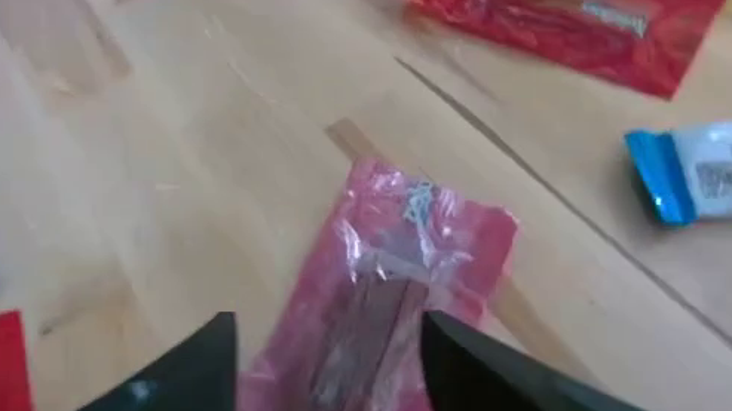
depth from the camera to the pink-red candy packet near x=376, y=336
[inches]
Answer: 5.6 inches
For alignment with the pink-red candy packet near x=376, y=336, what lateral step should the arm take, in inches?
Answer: right: 0.5 inches
